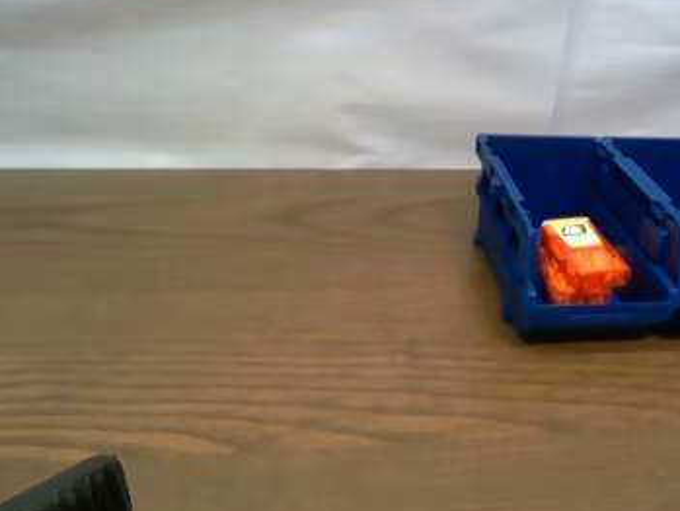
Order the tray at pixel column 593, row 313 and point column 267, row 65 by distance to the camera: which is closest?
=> Going with the tray at pixel column 593, row 313.
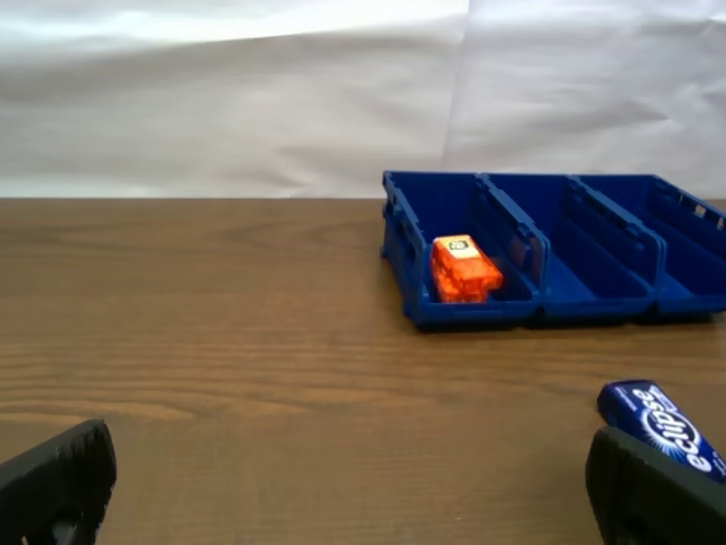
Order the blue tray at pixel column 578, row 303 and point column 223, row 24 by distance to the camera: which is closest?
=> Going with the blue tray at pixel column 578, row 303.
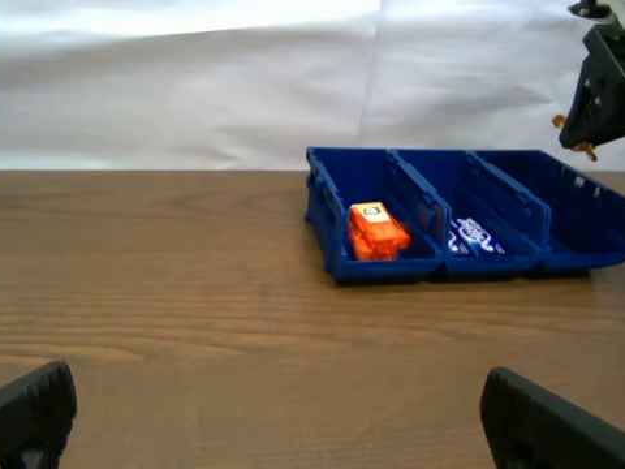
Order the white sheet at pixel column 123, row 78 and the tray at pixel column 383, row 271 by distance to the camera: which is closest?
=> Going with the tray.
